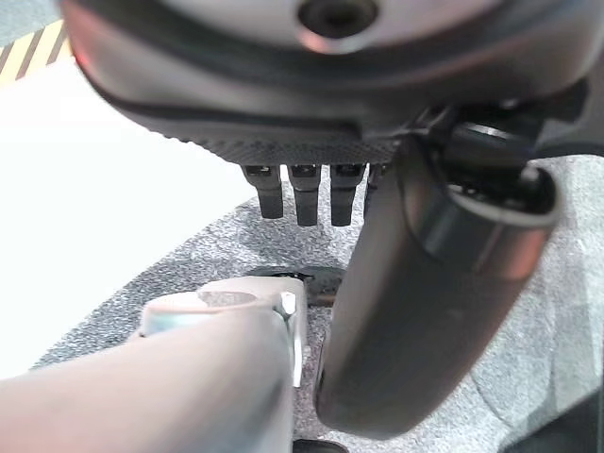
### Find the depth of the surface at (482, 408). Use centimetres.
53.3 cm

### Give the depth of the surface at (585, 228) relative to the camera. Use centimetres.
61.0 cm

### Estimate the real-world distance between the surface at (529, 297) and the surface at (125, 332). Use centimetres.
74.5 cm

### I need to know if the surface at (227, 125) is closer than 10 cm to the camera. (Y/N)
Y

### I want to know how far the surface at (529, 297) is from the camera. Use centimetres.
57.5 cm

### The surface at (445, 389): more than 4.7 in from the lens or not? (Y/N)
N

